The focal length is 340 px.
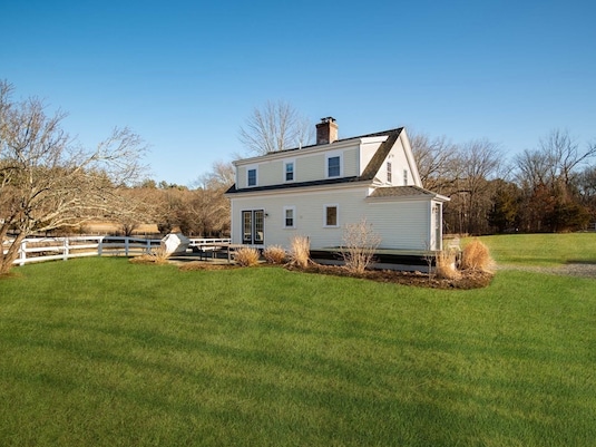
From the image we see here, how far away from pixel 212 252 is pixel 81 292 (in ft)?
29.1

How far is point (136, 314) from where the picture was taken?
6325 mm

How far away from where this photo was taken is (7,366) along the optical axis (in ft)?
14.2

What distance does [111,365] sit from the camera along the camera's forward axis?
4289 mm

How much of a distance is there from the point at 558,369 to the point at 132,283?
918 centimetres

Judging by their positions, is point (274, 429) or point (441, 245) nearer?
point (274, 429)

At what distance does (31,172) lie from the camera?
1046 cm

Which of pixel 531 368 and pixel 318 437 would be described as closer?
pixel 318 437

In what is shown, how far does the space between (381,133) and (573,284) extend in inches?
481

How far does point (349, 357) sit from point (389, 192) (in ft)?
36.7

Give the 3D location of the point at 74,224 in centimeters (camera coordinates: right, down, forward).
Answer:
(-798, 5, 1214)

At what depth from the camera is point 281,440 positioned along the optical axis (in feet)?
9.28

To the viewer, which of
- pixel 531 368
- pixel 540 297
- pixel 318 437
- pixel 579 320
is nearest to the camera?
pixel 318 437

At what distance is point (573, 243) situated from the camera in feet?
61.5

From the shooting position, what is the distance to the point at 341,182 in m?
15.5

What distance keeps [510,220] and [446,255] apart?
2780cm

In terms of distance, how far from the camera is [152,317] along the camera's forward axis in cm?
617

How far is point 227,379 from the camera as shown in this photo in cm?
387

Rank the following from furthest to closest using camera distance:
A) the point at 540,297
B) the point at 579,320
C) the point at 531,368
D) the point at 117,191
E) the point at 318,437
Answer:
the point at 117,191 > the point at 540,297 > the point at 579,320 > the point at 531,368 > the point at 318,437

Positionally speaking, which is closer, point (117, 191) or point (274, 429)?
point (274, 429)

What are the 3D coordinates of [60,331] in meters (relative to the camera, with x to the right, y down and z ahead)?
(-3.87, 1.77, 5.53)

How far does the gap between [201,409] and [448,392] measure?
8.31 ft

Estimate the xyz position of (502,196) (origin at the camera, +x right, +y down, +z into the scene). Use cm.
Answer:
(1992, -258, 3236)
